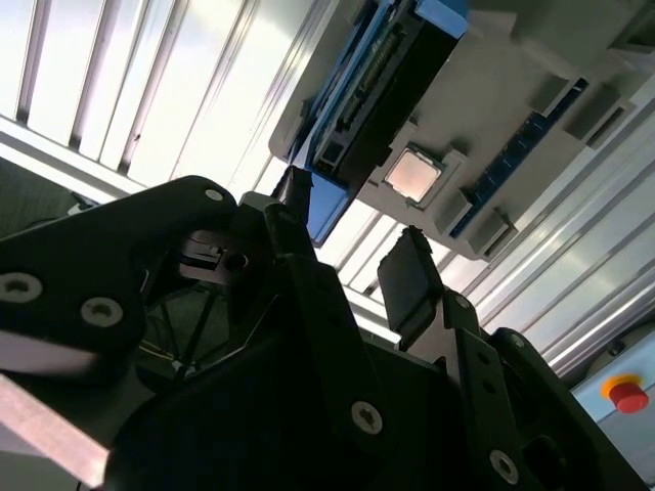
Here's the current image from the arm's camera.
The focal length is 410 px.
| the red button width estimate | 2.7 centimetres |
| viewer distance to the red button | 37.5 centimetres |
